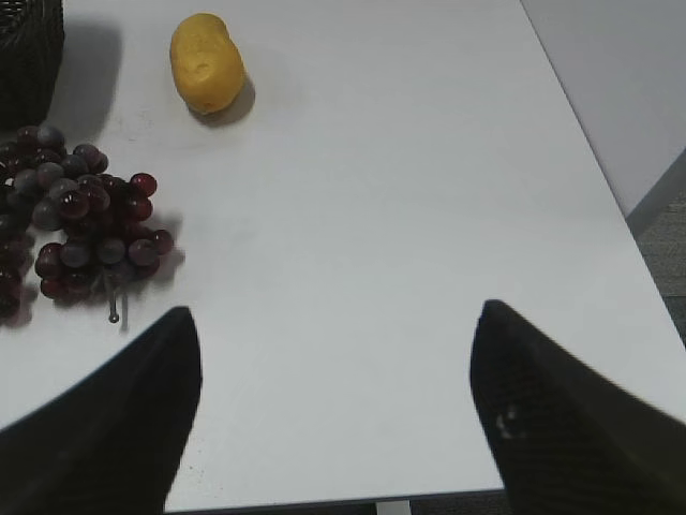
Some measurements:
Input: What's the distance to the orange-yellow fruit from the camera position?
A. 0.86 meters
B. 0.42 meters
Output: B
Input: If I want the fingers aimed exactly at the orange-yellow fruit, how do I shift them without going forward?
A. left by 0.10 meters / up by 0.03 meters
B. left by 0.10 meters / down by 0.03 meters
C. right by 0.10 meters / up by 0.03 meters
D. right by 0.10 meters / down by 0.03 meters
Output: A
